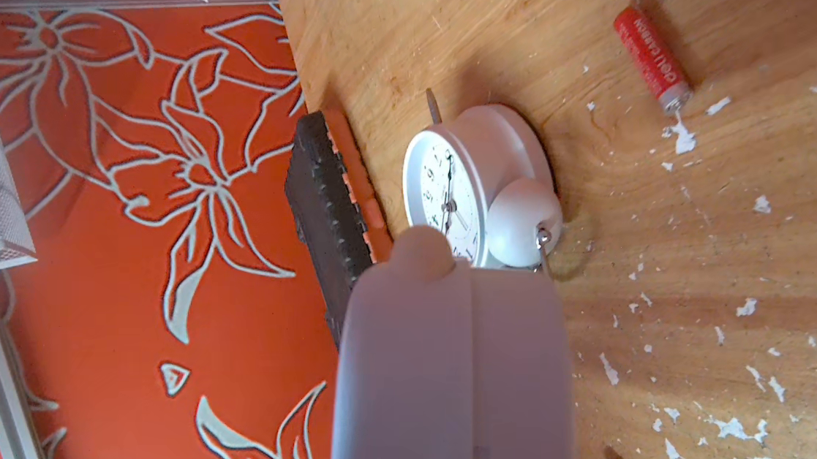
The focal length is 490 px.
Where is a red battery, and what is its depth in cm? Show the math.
Pixel: (657, 63)
Opposite edges: (625, 9), (682, 106)
Size in the image = sqrt((682 - 625)^2 + (106 - 9)^2) = 113 px
Physical size: about 4.9 cm
Depth = focal length * physical size / size in the image = 490 * 4.9 / 113 = 21.2 cm
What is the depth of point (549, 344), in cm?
8.5
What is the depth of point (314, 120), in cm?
55.1
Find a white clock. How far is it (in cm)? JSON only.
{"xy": [477, 176], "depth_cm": 28.6}
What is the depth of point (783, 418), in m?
0.218
